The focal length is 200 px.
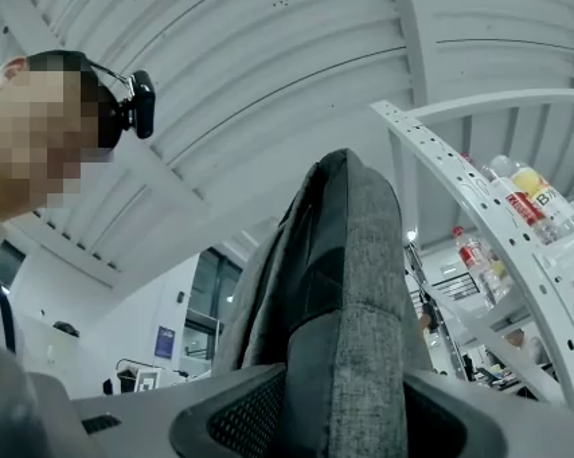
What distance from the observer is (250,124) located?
1.356 meters

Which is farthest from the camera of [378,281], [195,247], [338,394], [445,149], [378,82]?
[195,247]

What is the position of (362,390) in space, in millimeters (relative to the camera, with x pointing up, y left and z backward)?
(-61, -26, -59)

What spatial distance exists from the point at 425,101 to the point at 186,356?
4330mm

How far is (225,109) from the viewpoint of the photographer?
4.259 ft

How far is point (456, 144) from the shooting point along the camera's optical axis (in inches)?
16.65

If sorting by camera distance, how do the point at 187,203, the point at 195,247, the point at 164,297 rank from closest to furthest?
the point at 187,203 → the point at 195,247 → the point at 164,297

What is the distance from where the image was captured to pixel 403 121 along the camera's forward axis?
1.236 feet

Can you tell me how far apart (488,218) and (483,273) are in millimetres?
265

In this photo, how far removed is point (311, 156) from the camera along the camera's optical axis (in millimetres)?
1491

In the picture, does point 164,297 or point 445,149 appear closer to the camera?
point 445,149

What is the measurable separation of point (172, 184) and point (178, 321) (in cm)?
218.5

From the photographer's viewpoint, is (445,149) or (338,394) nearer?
(338,394)

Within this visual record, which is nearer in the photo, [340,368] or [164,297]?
[340,368]

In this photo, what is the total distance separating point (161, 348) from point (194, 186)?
233.9cm

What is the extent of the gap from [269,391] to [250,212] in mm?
1760

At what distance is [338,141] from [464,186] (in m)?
1.331

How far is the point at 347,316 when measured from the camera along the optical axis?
81mm

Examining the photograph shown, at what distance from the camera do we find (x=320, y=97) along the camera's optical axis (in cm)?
121.8

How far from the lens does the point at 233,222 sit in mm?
1854

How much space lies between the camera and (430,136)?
0.996 ft

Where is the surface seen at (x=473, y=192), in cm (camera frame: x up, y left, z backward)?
(5.7, -23.6, -19.4)

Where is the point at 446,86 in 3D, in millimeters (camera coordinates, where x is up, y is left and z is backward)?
(970, -941, -922)
